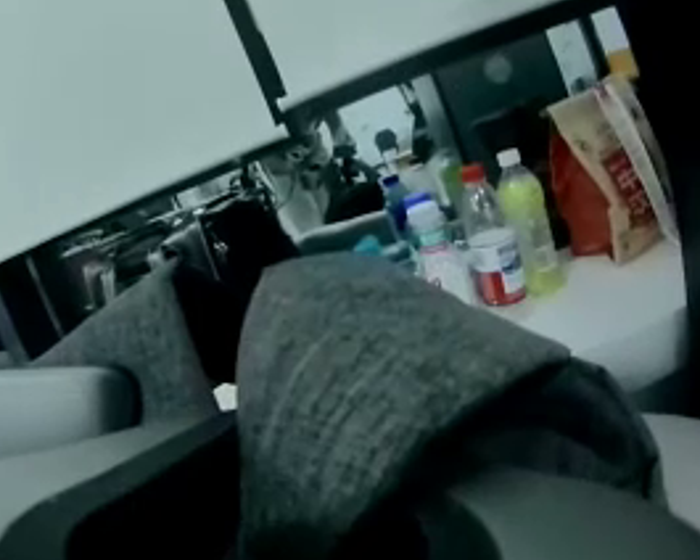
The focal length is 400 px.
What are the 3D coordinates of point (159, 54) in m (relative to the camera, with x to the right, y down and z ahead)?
(-0.299, -0.368, 0.531)

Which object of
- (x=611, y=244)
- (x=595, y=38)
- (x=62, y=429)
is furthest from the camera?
(x=595, y=38)

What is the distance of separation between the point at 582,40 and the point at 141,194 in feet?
4.473

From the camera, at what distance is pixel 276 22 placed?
523mm

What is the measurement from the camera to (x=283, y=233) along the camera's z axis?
1.026 m

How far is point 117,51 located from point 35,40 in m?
0.201

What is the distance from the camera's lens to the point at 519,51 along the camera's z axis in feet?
3.360

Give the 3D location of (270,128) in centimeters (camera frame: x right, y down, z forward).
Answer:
(-11.7, -23.4, 57.6)

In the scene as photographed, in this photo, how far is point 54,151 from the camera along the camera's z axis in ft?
1.903

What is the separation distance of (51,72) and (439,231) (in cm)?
72.3

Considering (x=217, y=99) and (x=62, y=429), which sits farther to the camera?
(x=217, y=99)

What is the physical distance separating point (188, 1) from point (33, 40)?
0.340 meters

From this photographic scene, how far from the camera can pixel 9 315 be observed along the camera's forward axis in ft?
2.433

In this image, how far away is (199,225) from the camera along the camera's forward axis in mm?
561

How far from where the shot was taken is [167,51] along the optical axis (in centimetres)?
53.0

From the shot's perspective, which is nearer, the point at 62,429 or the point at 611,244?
the point at 62,429

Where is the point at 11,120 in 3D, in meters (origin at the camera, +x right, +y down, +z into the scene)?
(-0.653, -0.302, 0.557)

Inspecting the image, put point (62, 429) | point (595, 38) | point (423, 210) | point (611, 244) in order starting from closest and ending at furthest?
point (62, 429) < point (423, 210) < point (611, 244) < point (595, 38)

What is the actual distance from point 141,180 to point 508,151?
589 mm

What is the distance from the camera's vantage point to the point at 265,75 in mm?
550

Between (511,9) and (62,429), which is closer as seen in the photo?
(62,429)

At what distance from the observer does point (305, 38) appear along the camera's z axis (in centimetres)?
53.2

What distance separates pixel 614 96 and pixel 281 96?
513 millimetres
